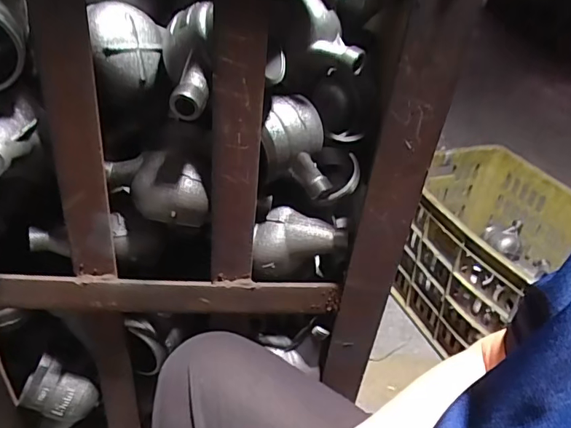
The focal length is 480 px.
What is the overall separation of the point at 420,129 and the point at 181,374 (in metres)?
0.315

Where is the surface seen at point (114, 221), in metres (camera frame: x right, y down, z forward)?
(-0.162, 0.007, 0.454)

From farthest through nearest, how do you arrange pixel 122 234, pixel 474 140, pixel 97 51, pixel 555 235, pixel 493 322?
pixel 474 140, pixel 555 235, pixel 493 322, pixel 122 234, pixel 97 51

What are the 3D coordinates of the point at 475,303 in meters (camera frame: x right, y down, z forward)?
(0.369, 0.173, 0.920)

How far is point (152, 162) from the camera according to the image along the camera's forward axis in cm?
41.7

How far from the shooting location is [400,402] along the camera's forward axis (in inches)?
13.06

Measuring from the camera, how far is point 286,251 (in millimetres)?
467

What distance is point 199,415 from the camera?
1.362 ft

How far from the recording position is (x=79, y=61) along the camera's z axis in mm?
346

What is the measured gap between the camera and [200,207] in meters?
0.425

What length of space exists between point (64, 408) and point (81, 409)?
0.020 m

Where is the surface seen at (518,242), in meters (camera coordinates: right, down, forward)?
(0.581, 0.072, 1.177)

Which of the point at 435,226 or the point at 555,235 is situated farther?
the point at 555,235

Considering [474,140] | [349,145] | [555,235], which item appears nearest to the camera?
[349,145]

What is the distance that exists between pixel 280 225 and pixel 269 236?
0.015m

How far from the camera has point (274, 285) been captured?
1.579 feet

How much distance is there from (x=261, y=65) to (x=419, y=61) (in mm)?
120

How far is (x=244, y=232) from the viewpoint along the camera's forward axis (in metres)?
0.450

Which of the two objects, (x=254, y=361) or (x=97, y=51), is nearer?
(x=97, y=51)

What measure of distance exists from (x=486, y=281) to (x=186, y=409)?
2.317 ft

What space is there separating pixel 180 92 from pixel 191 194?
9.7cm

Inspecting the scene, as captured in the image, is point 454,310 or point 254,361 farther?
point 454,310

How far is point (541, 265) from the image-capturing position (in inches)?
44.32
